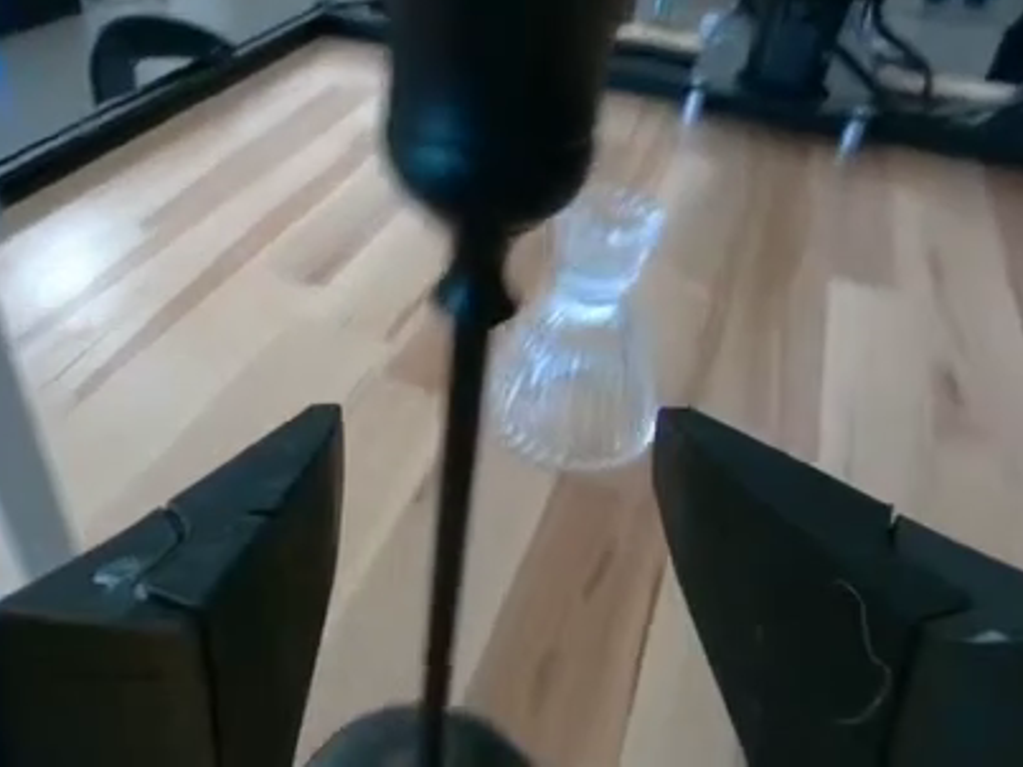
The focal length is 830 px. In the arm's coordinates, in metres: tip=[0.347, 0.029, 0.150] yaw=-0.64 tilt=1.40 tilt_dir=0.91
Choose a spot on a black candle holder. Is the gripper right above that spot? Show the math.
Black candle holder: pixel (488, 82)
Where the gripper would land: (505, 459)
Gap right in the image ≈ -0.010 m
Gap up in the image ≈ -0.007 m (as if seen from straight overhead; perspective puts the point's pixel above the landing spot)
Image right, in the arm's axes = (cos(yaw), sin(yaw)) = (cos(-0.64), sin(-0.64)) = (0.802, -0.597)
Image up, in the arm's axes = (-sin(yaw), cos(yaw)) = (0.597, 0.802)
Move = gap right · image right + gap up · image up = -0.010 · (0.802, -0.597) + (-0.007) · (0.597, 0.802) = (-0.012, 0.000) m
New position = tip + move = (0.347, 0.029) + (-0.012, 0.000) = (0.335, 0.029) m
Length of the move = √((-0.012)² + 0.000²) = 0.012 m
Lined up (within 0.02 m)? 0.012 < 0.02, so yes
